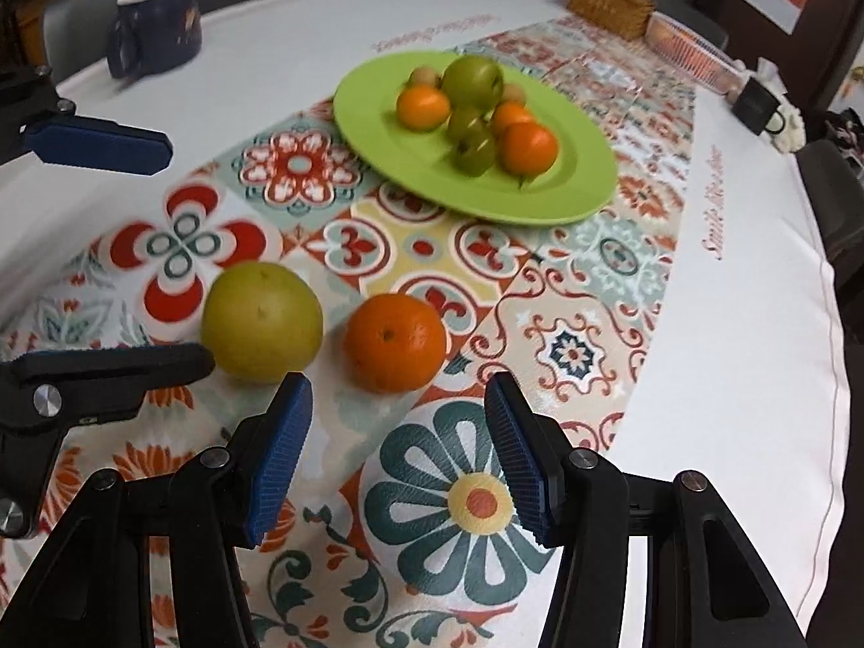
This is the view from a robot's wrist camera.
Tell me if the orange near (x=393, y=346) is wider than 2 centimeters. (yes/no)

yes

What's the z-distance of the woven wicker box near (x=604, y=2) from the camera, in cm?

60.1

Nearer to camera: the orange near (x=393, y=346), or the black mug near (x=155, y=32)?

orange

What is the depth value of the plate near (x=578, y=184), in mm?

254

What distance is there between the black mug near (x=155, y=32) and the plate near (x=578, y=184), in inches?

15.1

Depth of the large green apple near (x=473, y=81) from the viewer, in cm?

27.1

